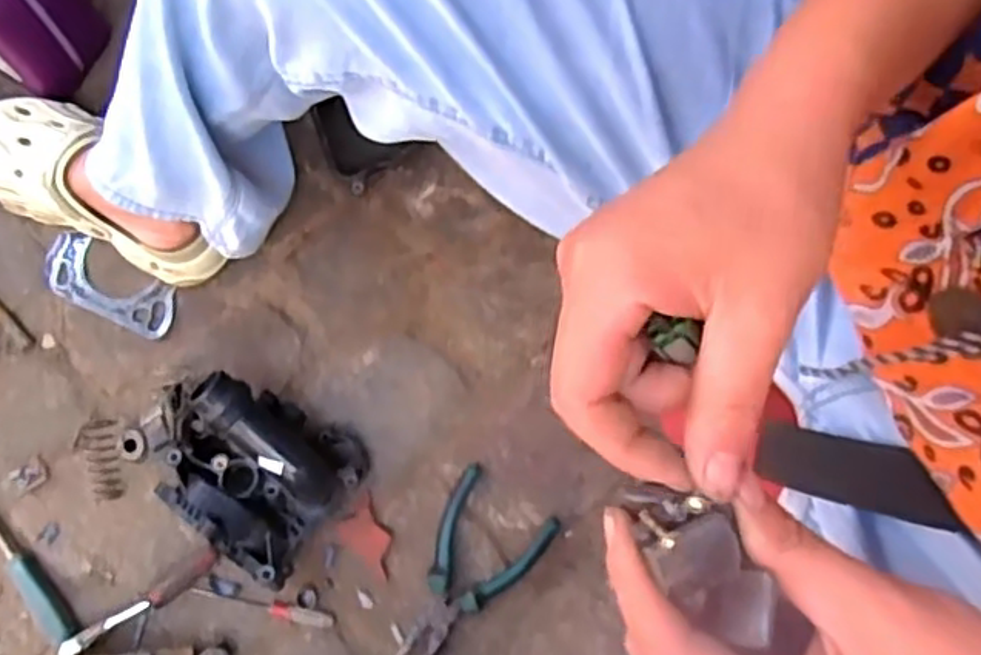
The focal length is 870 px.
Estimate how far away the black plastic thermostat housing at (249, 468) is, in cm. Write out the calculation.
Edge pixels: (168, 389), (333, 517)
Physical span ≈ 16.9 cm
Apparent span = sqrt((333 - 168)^2 + (517 - 389)^2) = 209 px
Depth = focal length * physical span / apparent span = 870 * 16.9 / 209 = 70.3 cm
